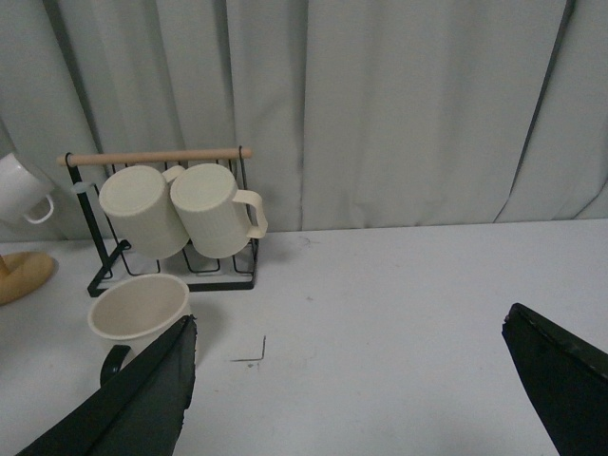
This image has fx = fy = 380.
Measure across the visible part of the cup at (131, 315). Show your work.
True size ≈ 9.1 cm
Edge pixels: (101, 338), (180, 278)
Size in the image = √((180 - 101)² + (338 - 278)²) = 99 px
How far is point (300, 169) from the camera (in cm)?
56.4
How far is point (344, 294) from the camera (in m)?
0.502
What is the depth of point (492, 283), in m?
0.513
